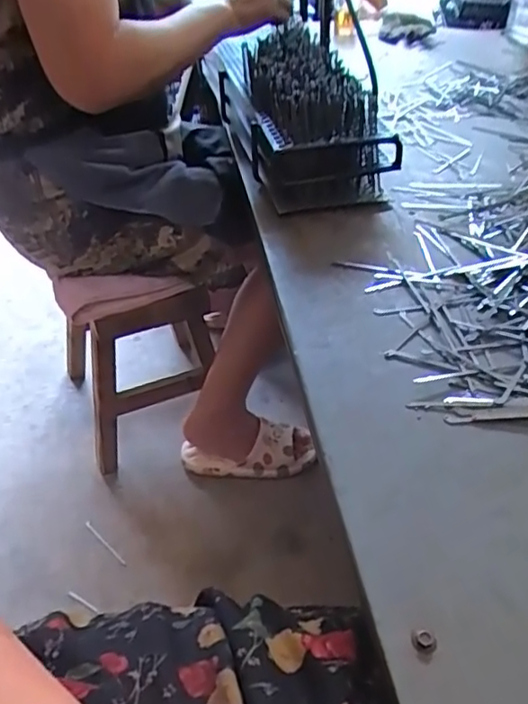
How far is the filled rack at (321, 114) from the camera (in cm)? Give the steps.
Endpoints: (293, 15), (292, 212)
Actual span ≈ 26.5 cm
Apparent span = √((293 − 292)² + (212 − 15)²) = 197 px
Focal length ≈ 610 px
Depth = focal length × actual span / apparent span = 610 × 26.5 / 197 = 82.1 cm
